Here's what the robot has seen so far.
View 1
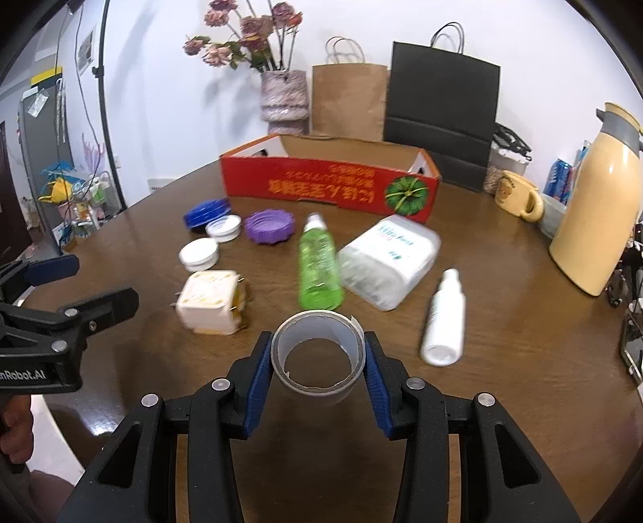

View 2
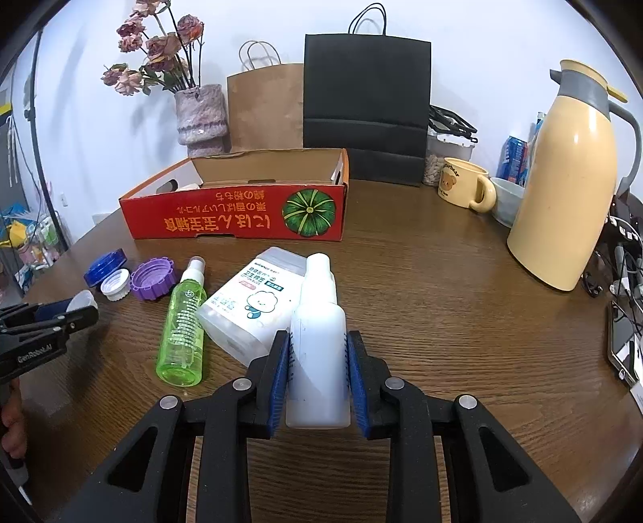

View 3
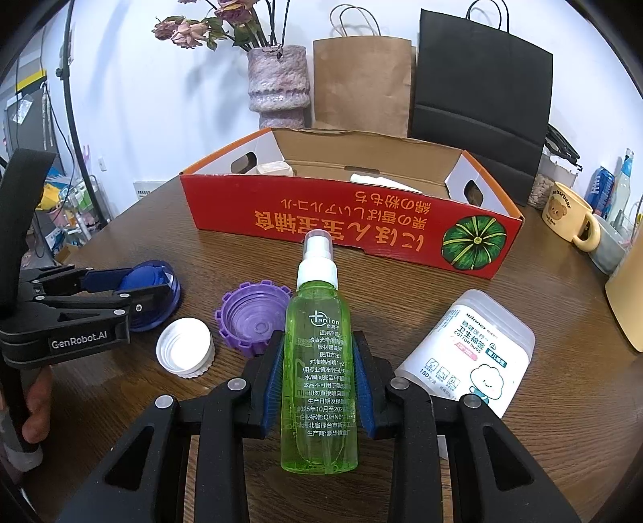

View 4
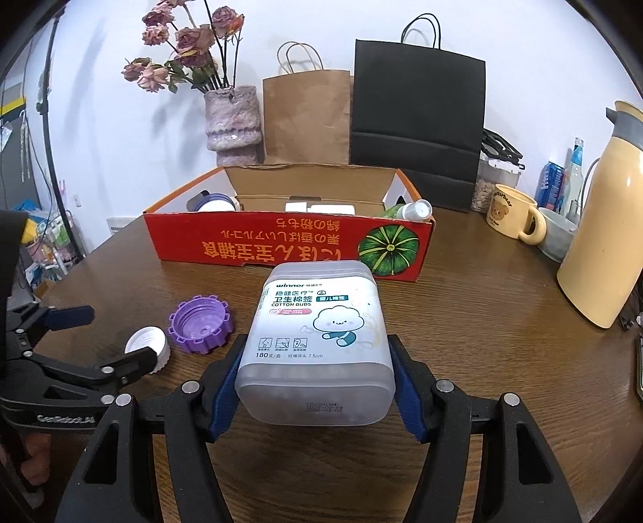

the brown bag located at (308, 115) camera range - 44.2 cm.
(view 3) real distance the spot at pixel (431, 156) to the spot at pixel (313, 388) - 37.5 cm.
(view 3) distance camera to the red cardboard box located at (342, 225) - 20.4 cm.
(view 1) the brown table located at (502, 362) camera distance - 15.4 cm.
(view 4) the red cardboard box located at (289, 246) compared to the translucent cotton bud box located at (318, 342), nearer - The translucent cotton bud box.
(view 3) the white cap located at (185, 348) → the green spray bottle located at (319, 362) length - 9.8 cm.
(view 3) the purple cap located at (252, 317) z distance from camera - 15.5 cm.
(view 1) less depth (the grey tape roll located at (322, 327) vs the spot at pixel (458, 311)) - The grey tape roll located at (322, 327).
